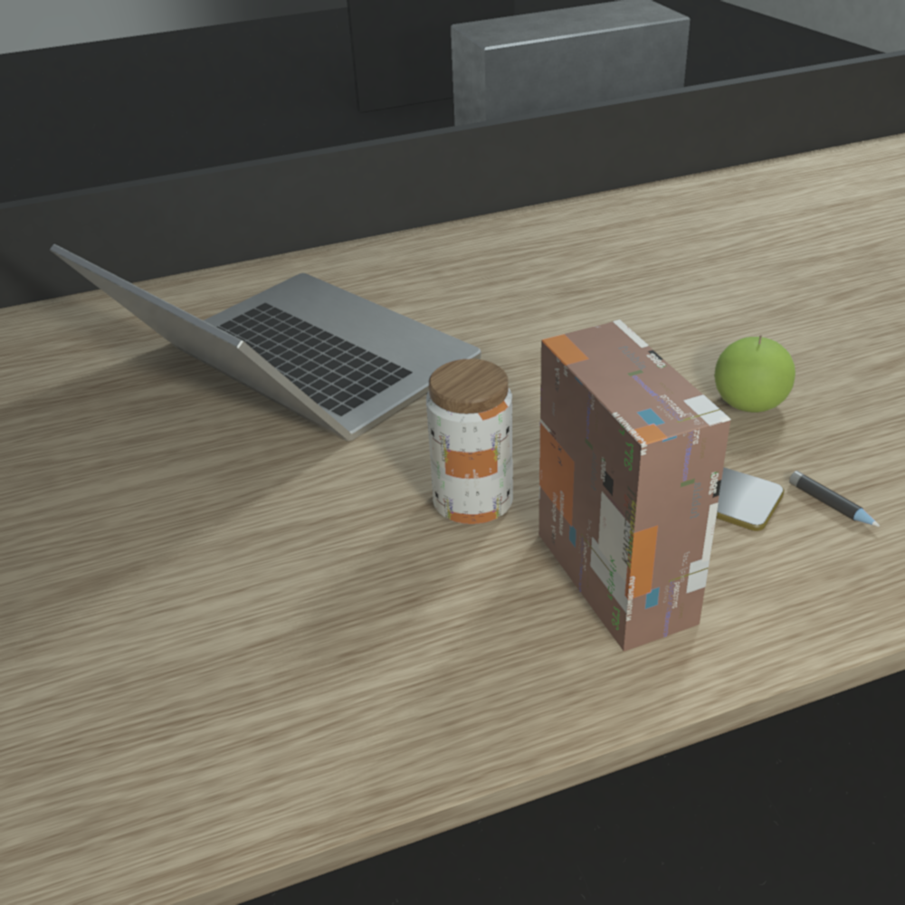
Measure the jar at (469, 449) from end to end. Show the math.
True span ~ 15.4 cm
Opposite edges: (468, 358), (470, 523)
Span in the image = sqrt((470 - 468)**2 + (523 - 358)**2) = 165 px
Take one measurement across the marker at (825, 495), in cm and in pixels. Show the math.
True span ~ 9.2 cm
Opposite edges: (791, 476), (879, 526)
Span in the image = sqrt((879 - 791)**2 + (526 - 476)**2) = 101 px
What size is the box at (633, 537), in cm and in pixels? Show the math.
True span ~ 25.4 cm
Opposite edges: (632, 648), (636, 334)
Span in the image = sqrt((636 - 632)**2 + (648 - 334)**2) = 314 px
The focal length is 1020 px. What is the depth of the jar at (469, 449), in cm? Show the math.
Depth = focal length * true span / span in the image = 1020 * 15.4 / 165 = 95.2 cm
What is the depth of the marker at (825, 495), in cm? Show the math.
Depth = focal length * true span / span in the image = 1020 * 9.2 / 101 = 92.9 cm
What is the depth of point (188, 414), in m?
1.130
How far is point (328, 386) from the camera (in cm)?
113.9
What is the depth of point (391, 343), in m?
1.210
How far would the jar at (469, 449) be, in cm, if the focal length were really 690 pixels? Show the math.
Depth = focal length * true span / span in the image = 690 * 15.4 / 165 = 64.4 cm
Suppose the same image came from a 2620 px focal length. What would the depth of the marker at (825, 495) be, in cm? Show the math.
Depth = focal length * true span / span in the image = 2620 * 9.2 / 101 = 238.7 cm
